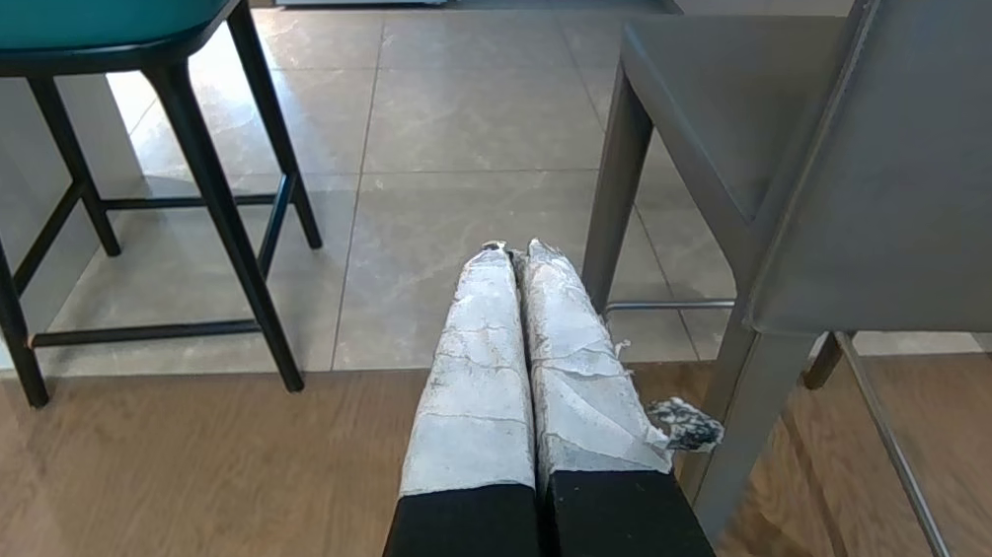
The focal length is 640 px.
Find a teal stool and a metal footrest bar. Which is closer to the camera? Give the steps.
Teal stool: pixel (37, 9), depth ≈ 58.7 cm
Metal footrest bar: pixel (230, 326), depth ≈ 91.4 cm
Depths: 58.7 < 91.4
Closer to the camera: teal stool
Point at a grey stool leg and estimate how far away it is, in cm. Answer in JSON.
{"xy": [629, 129], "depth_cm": 68.4}
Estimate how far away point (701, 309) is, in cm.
106.0
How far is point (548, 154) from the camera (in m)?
1.518
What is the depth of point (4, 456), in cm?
90.7
